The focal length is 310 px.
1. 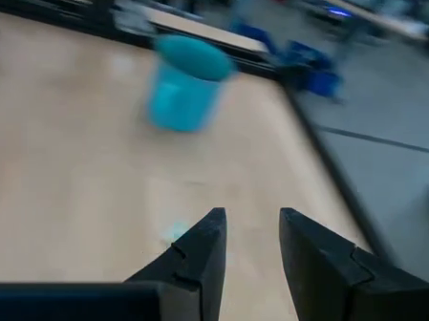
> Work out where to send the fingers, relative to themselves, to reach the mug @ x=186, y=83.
5.3 cm to the left; 2.0 cm up; 29.2 cm forward.
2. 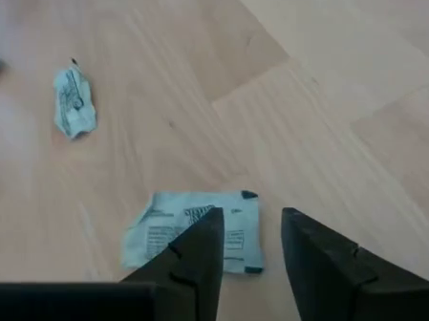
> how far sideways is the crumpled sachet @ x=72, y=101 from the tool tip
10.2 cm to the left.
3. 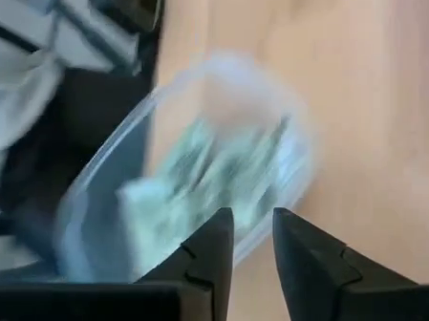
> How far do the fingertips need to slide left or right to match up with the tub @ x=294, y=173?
2.8 cm to the right.
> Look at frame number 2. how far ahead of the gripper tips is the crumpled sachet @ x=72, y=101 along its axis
9.5 cm.
